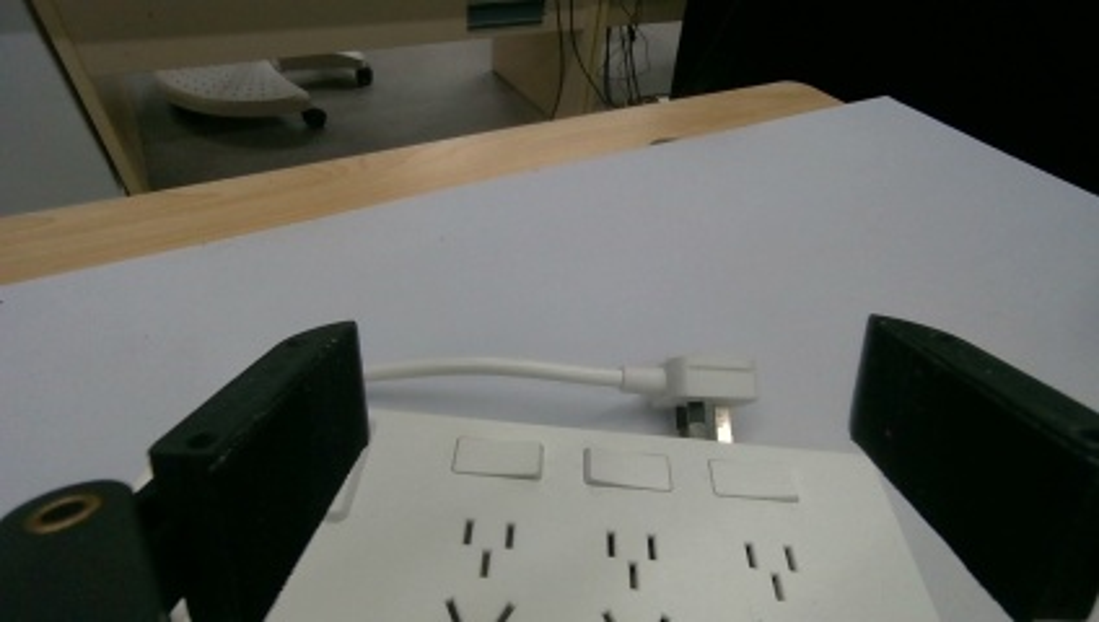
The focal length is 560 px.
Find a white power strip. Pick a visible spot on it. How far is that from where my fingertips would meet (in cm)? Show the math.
Where the fingertips would meet: pixel (597, 348), depth: about 11.4 cm
White power strip: pixel (517, 524), depth: about 17.4 cm
Forward = object depth - fingertip depth = 17.4 - 11.4 = 6.0 cm
Right of the fingertips: about -2.0 cm
Down from the fingertips: about 5.9 cm
Total distance = sqrt(forward^2 + right^2 + down^2) = sqrt(6.0^2 + (-2.0)^2 + 5.9^2) = 8.6 cm
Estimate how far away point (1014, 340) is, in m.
0.30
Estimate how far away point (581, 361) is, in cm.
25.9
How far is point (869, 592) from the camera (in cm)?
17.0
